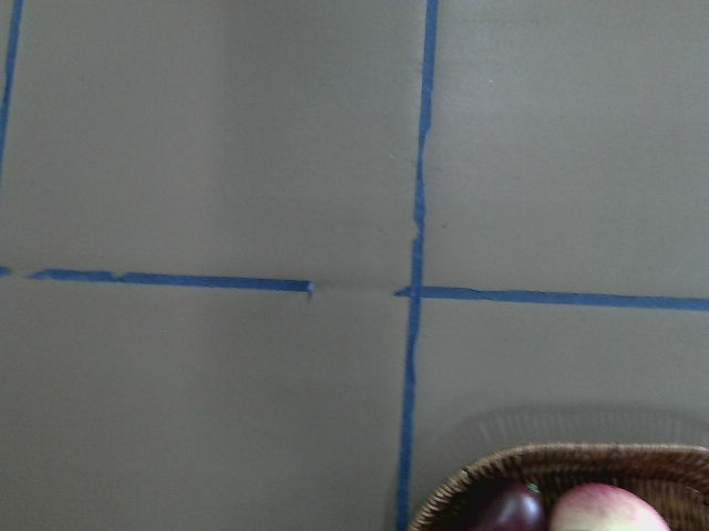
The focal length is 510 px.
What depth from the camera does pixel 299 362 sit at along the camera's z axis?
43.8cm

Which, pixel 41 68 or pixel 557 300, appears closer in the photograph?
pixel 557 300

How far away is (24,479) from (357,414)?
30.0 cm

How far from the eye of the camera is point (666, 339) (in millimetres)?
413

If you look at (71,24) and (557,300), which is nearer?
(557,300)

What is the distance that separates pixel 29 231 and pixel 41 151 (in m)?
0.077

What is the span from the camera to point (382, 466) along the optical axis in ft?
1.387

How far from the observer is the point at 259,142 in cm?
46.1

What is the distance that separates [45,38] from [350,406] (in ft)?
1.484

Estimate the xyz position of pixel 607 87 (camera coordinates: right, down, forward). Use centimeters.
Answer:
(21.6, -15.1, 43.9)

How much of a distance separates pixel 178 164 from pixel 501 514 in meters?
0.389

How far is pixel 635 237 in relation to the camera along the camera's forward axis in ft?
1.392

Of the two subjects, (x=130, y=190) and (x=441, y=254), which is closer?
(x=441, y=254)

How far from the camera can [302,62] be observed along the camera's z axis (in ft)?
1.526

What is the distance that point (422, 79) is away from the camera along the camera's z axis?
454mm

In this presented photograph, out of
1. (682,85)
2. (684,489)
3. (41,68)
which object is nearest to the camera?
(684,489)

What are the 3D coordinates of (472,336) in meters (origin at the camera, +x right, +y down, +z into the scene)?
(0.097, 0.061, 0.427)

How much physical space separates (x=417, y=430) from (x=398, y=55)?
0.327 meters

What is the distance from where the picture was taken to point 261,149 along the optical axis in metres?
0.460

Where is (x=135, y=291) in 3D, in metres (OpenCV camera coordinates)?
(-0.196, 0.025, 0.457)

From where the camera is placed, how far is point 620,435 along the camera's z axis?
40.8 centimetres

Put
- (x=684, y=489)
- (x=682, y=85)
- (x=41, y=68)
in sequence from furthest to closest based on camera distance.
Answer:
(x=41, y=68), (x=682, y=85), (x=684, y=489)

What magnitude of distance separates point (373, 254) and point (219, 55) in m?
0.235
